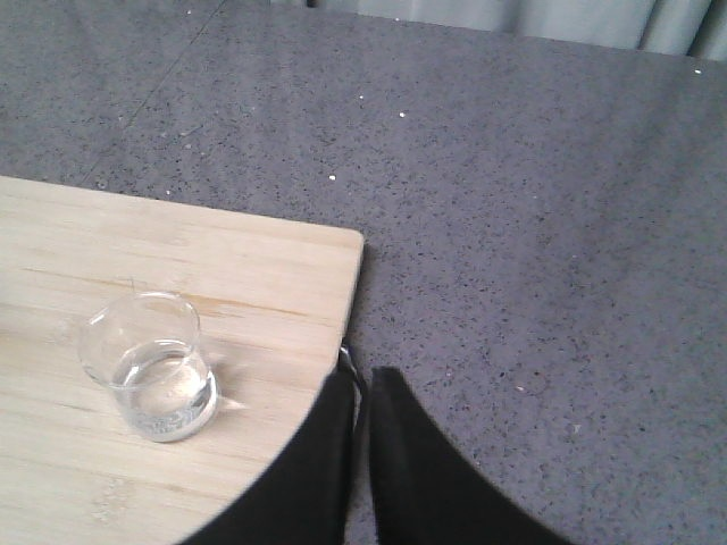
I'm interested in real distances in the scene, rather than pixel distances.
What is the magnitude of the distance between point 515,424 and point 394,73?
346mm

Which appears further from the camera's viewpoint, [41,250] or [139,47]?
[139,47]

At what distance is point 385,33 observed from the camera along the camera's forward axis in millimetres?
565

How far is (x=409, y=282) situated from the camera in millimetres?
360

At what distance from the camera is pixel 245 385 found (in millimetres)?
288

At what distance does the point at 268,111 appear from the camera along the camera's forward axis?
0.472 m

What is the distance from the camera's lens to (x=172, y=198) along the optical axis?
400mm

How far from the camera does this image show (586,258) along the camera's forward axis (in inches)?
14.92

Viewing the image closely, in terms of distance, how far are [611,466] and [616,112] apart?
323 millimetres

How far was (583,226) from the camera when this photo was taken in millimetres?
398

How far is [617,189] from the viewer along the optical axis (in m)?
0.426

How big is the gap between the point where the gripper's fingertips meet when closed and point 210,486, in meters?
0.171

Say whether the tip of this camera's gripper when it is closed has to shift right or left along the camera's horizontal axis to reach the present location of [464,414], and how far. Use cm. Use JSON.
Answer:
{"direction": "right", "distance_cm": 5.1}

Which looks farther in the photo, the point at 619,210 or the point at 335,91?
the point at 335,91

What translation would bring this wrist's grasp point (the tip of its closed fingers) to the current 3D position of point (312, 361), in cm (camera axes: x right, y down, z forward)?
(-3.0, 2.3, 18.1)

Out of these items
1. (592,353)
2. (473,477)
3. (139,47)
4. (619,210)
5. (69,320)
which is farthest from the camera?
(139,47)

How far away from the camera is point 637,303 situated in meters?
0.355

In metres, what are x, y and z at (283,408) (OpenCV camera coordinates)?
(-0.042, 0.074, 0.280)

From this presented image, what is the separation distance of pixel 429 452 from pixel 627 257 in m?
0.344

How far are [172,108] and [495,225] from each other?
0.286 m

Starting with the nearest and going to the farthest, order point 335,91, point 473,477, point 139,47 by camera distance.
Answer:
point 473,477 < point 335,91 < point 139,47

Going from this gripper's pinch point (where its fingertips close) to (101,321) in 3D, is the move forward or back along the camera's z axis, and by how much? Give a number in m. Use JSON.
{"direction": "forward", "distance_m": 0.132}

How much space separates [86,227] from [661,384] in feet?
1.175

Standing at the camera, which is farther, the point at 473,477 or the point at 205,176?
the point at 205,176

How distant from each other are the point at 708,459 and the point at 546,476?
8.7 centimetres

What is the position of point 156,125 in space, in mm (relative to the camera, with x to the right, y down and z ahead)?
(-172, -110, 455)

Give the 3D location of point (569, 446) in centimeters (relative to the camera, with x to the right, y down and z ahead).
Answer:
(10.5, 9.7, 29.3)
